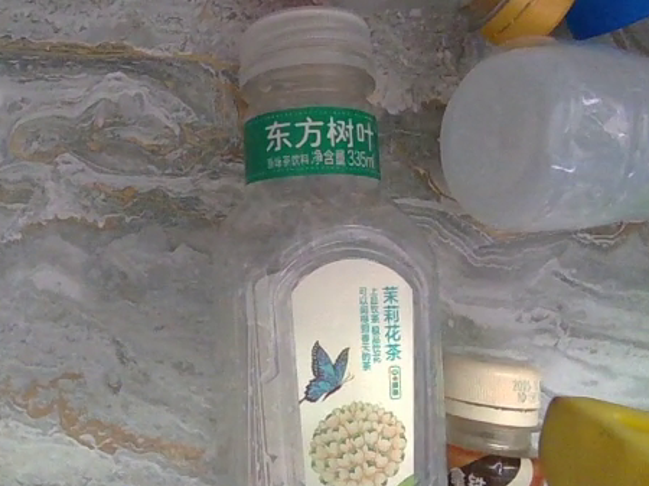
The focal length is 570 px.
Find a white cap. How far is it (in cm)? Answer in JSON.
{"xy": [293, 38], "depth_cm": 15.7}
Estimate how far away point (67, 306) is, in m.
0.185
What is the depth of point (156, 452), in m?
0.191
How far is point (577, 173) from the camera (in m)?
0.146
